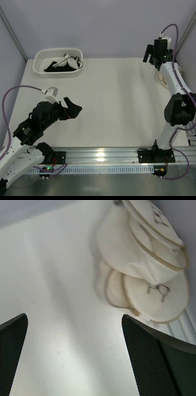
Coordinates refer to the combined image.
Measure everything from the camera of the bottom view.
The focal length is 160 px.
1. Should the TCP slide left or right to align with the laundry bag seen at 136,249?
right
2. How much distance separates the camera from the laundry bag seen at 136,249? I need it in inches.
approximately 12.4 inches
